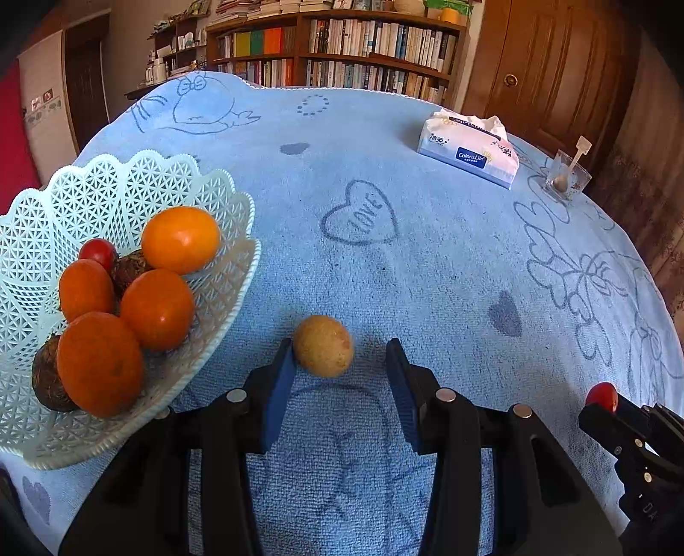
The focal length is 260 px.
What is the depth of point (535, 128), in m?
0.874
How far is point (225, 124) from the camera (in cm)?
29.5
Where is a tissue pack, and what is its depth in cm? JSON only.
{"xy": [476, 145], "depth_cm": 24.8}
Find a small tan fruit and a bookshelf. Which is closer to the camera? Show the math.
Small tan fruit: at (324, 346), depth ≈ 10.5 cm
Bookshelf: at (447, 78), depth ≈ 82.3 cm
Compare the depths: 10.5 < 82.3
Answer: small tan fruit
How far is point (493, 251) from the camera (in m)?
0.189
